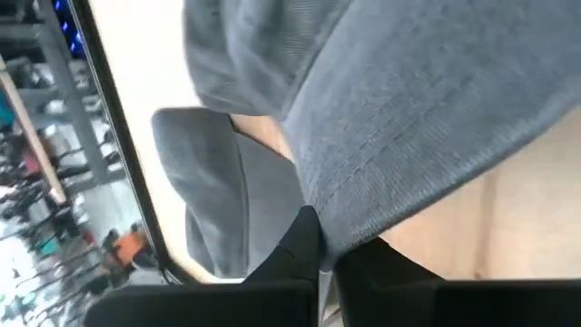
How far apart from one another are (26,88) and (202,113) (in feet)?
8.394

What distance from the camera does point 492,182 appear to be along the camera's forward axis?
0.421ft

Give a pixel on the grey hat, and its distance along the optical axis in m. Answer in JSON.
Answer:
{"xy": [338, 226], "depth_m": 0.086}

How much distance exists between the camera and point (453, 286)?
0.112 ft

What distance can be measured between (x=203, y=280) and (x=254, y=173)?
1.022ft

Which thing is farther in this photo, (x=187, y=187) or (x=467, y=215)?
(x=187, y=187)

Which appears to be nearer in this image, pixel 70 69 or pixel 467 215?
pixel 467 215

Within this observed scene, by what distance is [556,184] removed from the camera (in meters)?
0.113

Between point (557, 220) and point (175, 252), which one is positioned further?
point (175, 252)

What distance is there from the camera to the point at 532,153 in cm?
11.5

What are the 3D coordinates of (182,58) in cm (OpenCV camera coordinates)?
(-10.3, -10.0, 27.2)

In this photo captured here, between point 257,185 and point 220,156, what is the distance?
38mm

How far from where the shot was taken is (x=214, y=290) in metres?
0.035

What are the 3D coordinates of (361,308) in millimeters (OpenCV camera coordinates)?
(15, 31, 65)

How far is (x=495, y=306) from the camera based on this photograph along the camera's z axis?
0.034m

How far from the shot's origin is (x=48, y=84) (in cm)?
207.7

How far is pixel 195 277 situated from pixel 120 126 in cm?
26.8

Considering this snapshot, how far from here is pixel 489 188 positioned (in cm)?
13.0
